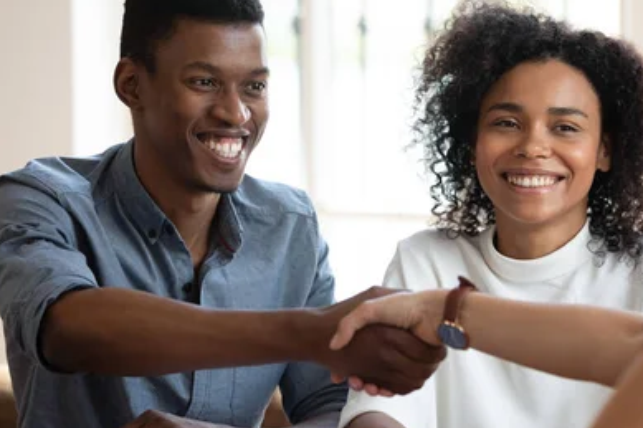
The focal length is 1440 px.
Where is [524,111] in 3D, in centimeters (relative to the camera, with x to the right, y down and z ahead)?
(39, -20, 275)

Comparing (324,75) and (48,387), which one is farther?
(324,75)

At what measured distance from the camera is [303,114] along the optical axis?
200 inches

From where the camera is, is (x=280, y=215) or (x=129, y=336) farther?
(x=280, y=215)

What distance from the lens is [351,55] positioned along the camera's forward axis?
199 inches

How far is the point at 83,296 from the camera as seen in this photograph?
7.38ft

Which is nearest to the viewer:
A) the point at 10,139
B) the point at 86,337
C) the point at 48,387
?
the point at 86,337

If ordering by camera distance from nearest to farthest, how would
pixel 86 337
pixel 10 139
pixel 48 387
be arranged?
pixel 86 337 < pixel 48 387 < pixel 10 139

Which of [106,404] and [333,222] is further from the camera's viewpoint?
[333,222]

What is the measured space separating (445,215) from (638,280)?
44cm

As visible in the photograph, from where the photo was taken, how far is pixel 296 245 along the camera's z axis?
2.87 m

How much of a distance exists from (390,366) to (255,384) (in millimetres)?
569

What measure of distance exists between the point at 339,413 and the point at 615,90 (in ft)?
2.75

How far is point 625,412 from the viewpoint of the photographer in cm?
125

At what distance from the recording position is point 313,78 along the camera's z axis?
5.04m

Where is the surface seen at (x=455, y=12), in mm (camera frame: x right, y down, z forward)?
(286, -431, 3085)

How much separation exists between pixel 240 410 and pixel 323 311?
1.77ft

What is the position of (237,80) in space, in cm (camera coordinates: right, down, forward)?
(-16, -26, 279)

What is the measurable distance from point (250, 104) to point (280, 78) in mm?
2292

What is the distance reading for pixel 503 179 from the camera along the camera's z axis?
2.72 metres

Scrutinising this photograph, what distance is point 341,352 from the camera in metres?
2.21

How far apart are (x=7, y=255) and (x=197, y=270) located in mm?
448

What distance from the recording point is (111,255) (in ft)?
8.72
